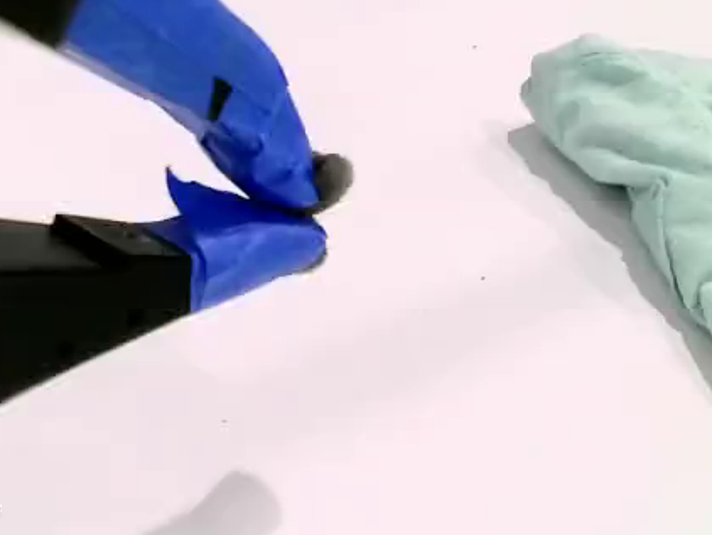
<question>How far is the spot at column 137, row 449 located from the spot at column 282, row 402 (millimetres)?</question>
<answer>Estimated: 28 millimetres.</answer>
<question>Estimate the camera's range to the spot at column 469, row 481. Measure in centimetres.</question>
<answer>It's roughly 12.4 centimetres from the lens.</answer>
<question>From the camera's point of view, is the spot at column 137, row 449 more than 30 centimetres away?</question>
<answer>no</answer>
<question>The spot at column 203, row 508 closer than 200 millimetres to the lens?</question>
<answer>yes</answer>
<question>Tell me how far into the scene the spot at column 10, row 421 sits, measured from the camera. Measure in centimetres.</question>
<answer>The depth is 15.3 centimetres.</answer>
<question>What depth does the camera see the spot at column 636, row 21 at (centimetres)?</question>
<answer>That's 32.5 centimetres.</answer>
